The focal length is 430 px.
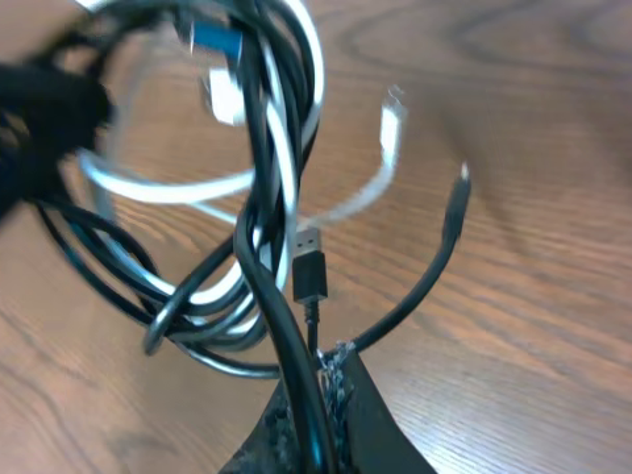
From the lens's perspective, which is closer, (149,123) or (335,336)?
(335,336)

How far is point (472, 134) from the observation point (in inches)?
13.03

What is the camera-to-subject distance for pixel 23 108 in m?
0.126

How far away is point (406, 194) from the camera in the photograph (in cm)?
34.7

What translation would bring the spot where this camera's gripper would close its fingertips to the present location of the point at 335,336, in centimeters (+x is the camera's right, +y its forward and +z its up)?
(1.6, 25.2, -4.6)

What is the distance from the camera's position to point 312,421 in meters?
0.064

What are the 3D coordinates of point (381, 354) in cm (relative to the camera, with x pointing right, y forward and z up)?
(4.9, 32.3, -8.9)

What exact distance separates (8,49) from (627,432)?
3.030 feet

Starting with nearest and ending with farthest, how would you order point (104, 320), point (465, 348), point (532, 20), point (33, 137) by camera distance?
point (33, 137) → point (465, 348) → point (532, 20) → point (104, 320)

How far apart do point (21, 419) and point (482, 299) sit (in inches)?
23.02

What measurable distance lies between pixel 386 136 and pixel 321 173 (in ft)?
0.222

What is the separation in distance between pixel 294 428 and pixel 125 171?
0.580 m

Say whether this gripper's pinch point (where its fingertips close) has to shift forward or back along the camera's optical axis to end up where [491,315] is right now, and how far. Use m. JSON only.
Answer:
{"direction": "forward", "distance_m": 0.195}

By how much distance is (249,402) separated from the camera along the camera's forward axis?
0.372m

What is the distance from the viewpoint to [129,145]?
582 mm

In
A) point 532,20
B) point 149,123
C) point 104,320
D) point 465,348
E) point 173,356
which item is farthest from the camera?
point 149,123

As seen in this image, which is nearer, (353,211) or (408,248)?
(408,248)

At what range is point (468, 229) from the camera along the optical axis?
1.029ft

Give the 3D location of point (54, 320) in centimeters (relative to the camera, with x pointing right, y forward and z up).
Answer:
(-34.9, 56.4, -11.1)

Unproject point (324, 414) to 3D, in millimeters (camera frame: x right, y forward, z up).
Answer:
(1, 70, -29)

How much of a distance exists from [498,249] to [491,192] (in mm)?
43

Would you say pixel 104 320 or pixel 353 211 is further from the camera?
pixel 104 320

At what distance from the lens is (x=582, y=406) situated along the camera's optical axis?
251 mm

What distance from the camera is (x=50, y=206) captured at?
140 mm

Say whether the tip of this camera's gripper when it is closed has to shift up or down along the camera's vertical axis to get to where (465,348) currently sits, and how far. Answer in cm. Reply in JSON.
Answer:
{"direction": "down", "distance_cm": 4.2}

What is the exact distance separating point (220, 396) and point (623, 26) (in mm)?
430

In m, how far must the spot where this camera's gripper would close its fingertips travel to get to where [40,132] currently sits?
0.113
